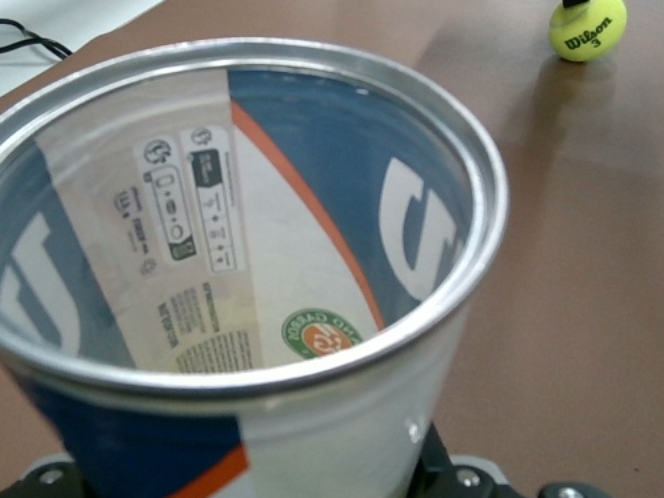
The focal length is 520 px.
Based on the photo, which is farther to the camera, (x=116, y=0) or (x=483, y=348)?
(x=116, y=0)

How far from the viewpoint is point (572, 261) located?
1.095ft

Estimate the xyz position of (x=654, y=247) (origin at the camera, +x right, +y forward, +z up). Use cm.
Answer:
(20.9, 34.4, 0.1)

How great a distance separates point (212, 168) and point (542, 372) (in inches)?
8.52

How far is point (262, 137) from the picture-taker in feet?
0.459

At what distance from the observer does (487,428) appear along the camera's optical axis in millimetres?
257

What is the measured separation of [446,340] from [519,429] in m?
0.200

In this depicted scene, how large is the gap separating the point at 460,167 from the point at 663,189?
0.346 metres

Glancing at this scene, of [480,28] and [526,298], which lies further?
[480,28]

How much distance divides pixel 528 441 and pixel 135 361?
19.1 cm

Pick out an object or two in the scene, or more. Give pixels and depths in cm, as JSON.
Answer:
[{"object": "can", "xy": [223, 277], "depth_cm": 16.6}]

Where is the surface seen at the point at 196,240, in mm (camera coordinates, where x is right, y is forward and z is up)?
(-41, 155, 3)

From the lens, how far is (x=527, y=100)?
470 mm

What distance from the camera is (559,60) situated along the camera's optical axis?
52.3 cm

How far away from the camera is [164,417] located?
6.8 centimetres

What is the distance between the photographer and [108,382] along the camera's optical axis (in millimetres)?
66

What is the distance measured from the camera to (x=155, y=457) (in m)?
0.075

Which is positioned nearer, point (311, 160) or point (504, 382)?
point (311, 160)
